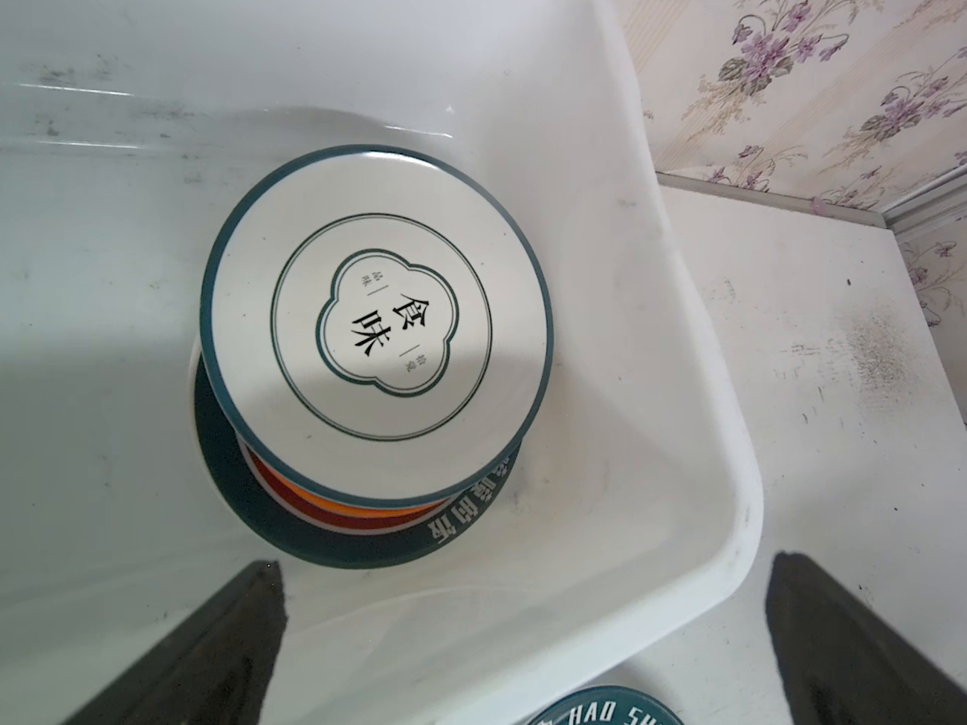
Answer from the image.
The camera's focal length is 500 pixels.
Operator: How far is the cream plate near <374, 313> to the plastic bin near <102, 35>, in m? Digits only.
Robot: 0.181
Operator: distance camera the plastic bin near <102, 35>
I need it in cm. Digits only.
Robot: 24.4
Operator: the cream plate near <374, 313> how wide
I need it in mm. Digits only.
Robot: 179
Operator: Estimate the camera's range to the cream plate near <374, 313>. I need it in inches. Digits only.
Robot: 10.5
